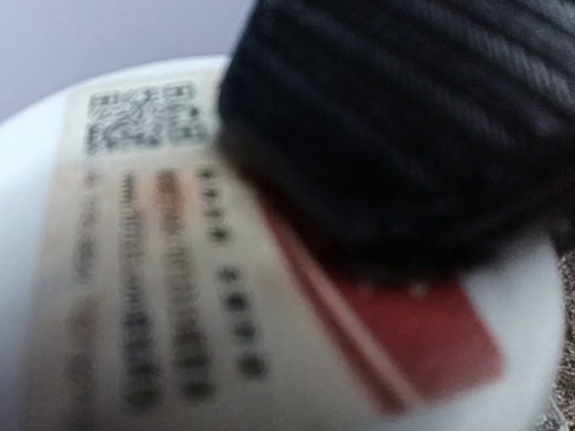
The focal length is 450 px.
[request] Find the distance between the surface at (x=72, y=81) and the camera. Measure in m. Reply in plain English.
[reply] It's roughly 0.551 m from the lens.
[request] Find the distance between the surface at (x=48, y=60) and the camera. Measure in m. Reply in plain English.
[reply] It's roughly 0.524 m from the lens.
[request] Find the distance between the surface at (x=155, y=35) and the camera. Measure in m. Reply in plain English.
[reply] It's roughly 0.624 m from the lens.
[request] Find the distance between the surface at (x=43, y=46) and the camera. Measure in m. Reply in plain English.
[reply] It's roughly 0.516 m from the lens.
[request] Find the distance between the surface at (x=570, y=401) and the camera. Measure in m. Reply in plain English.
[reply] It's roughly 0.292 m from the lens.
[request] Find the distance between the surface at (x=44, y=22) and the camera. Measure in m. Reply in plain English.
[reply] It's roughly 0.511 m from the lens.
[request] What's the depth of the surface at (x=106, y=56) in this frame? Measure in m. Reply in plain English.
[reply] 0.578 m.
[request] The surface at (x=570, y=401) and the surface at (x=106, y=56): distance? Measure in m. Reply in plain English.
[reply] Estimated: 0.681 m.
